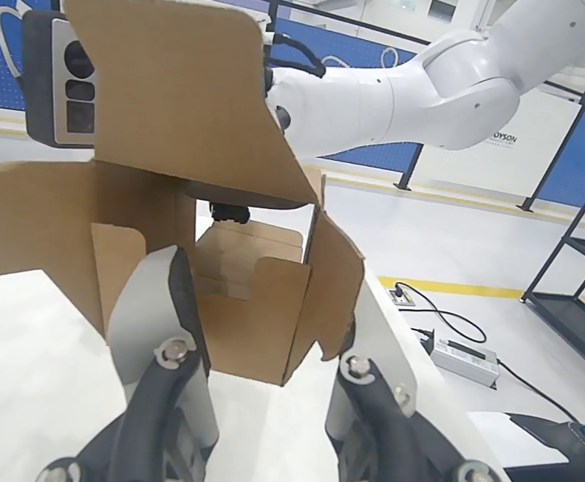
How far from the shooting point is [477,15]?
16.297 feet

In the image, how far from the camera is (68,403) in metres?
0.240

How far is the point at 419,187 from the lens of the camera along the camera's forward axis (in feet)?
11.632

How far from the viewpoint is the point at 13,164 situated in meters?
0.103

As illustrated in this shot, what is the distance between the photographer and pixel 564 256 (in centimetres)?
267.1

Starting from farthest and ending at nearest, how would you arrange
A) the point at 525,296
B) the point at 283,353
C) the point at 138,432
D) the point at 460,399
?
the point at 525,296 > the point at 460,399 > the point at 283,353 > the point at 138,432

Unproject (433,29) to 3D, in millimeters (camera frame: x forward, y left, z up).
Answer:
(5314, -1988, 2976)

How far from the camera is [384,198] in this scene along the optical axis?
3.068 metres

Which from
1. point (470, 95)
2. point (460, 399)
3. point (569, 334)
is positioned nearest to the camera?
point (470, 95)

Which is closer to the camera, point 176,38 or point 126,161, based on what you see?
point 176,38

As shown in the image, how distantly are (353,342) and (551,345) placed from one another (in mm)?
2029

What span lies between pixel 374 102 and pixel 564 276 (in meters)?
2.640

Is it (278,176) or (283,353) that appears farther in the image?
(283,353)

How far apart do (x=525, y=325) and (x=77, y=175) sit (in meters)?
2.106

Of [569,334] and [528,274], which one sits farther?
[528,274]

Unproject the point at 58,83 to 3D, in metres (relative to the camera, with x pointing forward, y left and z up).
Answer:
(0.181, 0.121, 0.082)

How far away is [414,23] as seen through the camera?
17.479 ft

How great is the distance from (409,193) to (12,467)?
3.456m

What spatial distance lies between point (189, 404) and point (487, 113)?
0.426 meters

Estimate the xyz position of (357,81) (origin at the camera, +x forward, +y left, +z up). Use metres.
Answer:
(0.356, -0.062, 0.151)

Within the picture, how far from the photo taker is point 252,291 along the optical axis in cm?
13.0

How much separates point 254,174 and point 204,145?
0.053ft

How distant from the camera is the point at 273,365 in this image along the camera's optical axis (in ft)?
0.474
